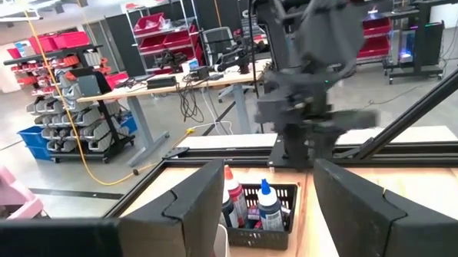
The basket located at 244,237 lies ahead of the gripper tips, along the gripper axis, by 0.21 meters.
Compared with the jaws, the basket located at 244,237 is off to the left.
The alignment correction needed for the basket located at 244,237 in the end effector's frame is 0.02 meters to the left and 0.24 meters down.
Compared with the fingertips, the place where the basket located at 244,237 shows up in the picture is lower.
